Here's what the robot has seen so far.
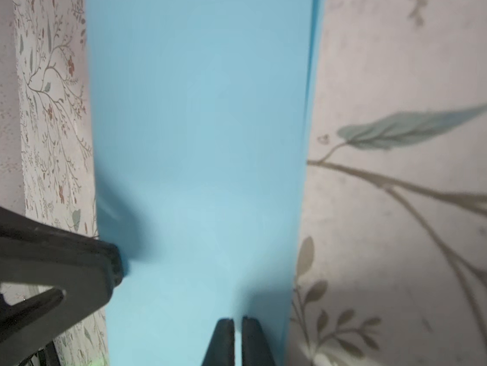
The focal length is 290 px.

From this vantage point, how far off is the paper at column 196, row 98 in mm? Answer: 93 millimeters
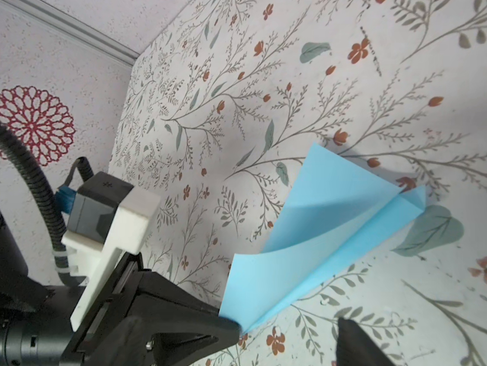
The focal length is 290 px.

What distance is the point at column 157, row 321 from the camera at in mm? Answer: 196 millimeters
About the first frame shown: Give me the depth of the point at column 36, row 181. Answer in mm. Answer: 376 millimeters
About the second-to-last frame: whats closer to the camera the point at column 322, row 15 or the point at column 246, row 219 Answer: The point at column 322, row 15
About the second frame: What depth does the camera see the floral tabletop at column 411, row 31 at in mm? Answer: 178 millimeters
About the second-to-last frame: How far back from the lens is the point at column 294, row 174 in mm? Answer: 78 millimeters
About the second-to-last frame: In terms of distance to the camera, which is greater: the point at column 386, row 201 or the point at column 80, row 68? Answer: The point at column 80, row 68
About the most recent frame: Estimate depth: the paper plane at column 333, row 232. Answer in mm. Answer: 184 millimeters
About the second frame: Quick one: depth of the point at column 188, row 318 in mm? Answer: 206 millimeters
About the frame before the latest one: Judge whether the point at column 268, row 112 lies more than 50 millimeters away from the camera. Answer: Yes
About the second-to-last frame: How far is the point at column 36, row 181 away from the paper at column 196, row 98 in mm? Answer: 383 millimeters
